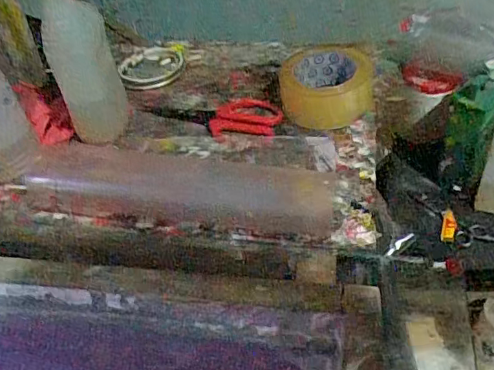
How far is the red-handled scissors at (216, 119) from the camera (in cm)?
66.9
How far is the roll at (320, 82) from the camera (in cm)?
64.0
